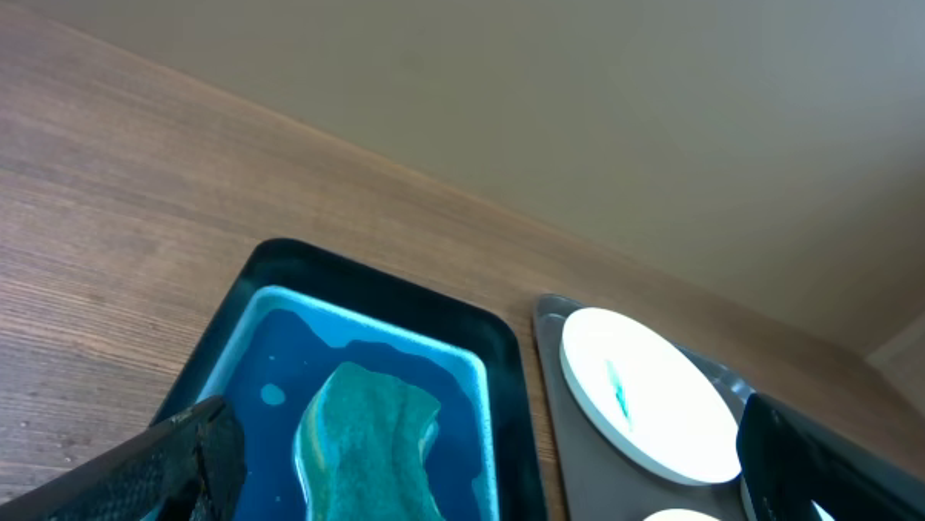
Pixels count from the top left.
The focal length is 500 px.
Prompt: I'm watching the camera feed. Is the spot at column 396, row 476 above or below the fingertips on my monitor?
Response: In the picture, the spot at column 396, row 476 is below the fingertips.

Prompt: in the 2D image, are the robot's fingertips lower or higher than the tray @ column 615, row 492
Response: In the 2D image, the robot's fingertips appear higher than the tray @ column 615, row 492.

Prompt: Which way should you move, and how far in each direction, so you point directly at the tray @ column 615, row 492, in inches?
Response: You'd go 3.4 inches right and 9.1 inches down.

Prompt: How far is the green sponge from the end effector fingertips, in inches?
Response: 6.8 inches in a straight line.

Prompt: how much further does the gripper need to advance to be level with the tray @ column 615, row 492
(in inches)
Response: 6.4 inches or so.

